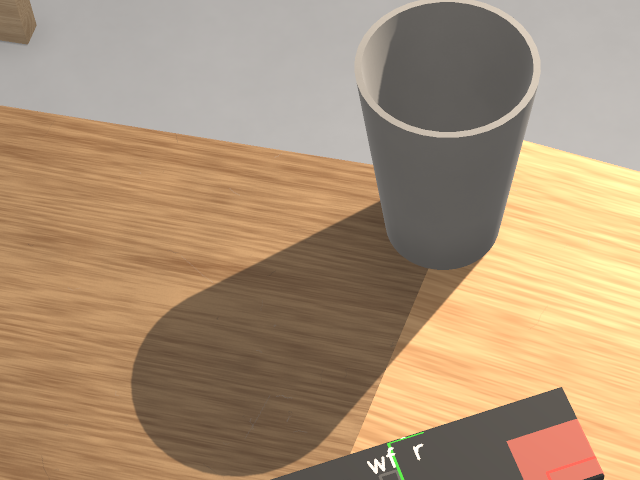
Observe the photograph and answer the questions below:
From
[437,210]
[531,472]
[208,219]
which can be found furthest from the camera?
[208,219]

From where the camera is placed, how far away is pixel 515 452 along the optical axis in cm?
63.0

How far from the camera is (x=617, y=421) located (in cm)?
68.2

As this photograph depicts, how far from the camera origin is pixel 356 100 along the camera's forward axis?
188.6 cm

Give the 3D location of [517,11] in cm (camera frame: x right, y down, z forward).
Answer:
(24.9, -28.8, 195.7)

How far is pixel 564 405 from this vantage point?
2.103ft

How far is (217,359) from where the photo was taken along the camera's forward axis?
0.71 meters

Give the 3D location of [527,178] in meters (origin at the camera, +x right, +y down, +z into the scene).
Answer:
(0.102, -0.030, 0.760)

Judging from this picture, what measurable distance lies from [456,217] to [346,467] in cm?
12.8

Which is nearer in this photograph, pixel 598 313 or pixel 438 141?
pixel 438 141

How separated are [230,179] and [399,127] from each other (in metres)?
0.15

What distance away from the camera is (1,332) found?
2.373 ft

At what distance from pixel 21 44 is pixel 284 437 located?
4.499 feet

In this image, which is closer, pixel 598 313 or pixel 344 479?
pixel 344 479

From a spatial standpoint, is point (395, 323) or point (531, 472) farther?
point (395, 323)

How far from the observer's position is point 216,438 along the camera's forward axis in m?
0.69

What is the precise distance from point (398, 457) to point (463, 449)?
0.088 ft

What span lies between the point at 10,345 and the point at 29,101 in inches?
48.41

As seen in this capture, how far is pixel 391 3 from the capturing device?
1975mm

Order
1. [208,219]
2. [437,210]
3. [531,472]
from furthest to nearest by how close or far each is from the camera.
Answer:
[208,219] → [437,210] → [531,472]

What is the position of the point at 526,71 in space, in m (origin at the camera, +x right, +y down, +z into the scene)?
(0.088, -0.072, 0.664)

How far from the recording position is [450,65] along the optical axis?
70.1 centimetres

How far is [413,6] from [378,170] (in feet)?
0.24
